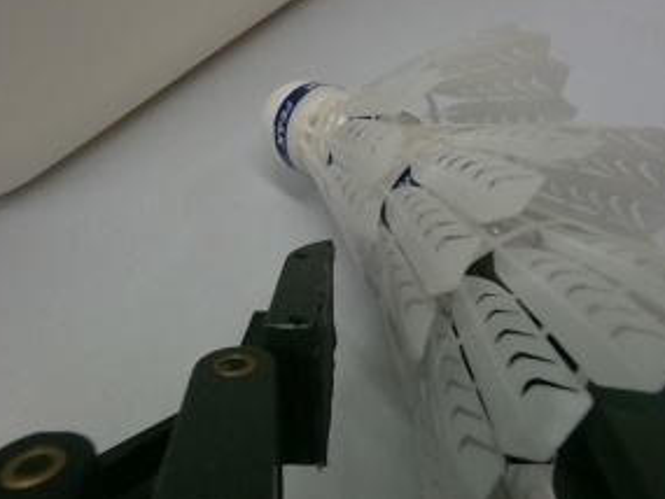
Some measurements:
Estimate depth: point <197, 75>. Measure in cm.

Approx. 19.9 centimetres

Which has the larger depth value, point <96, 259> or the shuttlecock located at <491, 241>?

Point <96, 259>

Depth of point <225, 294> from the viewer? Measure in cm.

Approx. 13.5 centimetres

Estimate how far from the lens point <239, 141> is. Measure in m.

Approx. 0.171 metres

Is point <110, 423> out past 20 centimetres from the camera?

No

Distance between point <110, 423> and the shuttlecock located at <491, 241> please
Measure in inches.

Approx. 3.8 inches

